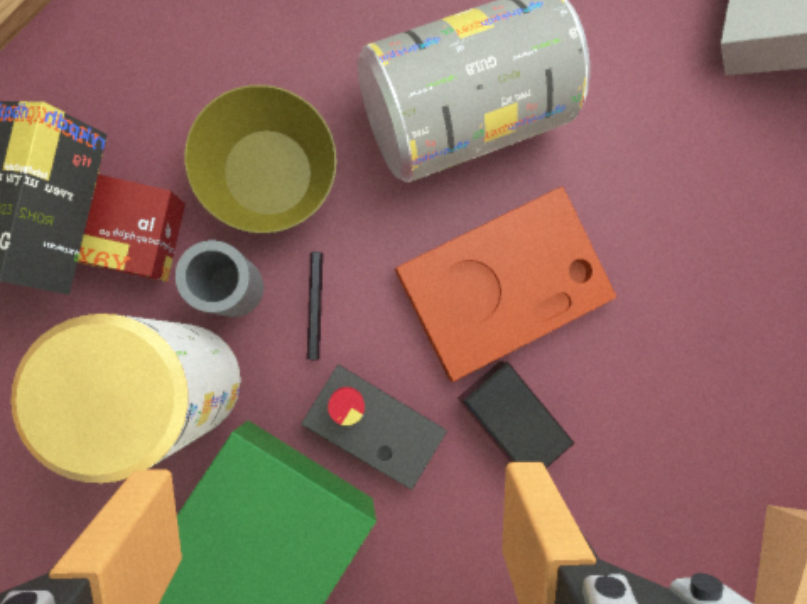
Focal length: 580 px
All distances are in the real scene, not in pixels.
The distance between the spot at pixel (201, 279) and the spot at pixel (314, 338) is 3 inches.
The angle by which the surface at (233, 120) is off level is 58°.
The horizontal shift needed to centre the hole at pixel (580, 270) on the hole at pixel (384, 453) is 6 inches.
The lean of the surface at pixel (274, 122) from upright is 33°.
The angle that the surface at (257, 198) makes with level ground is 0°.
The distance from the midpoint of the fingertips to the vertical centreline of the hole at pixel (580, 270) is 7 inches.
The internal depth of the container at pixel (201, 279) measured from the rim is 2 inches.
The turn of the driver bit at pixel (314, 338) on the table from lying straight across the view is 88°.
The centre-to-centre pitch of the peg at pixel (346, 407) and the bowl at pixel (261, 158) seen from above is 6 inches.
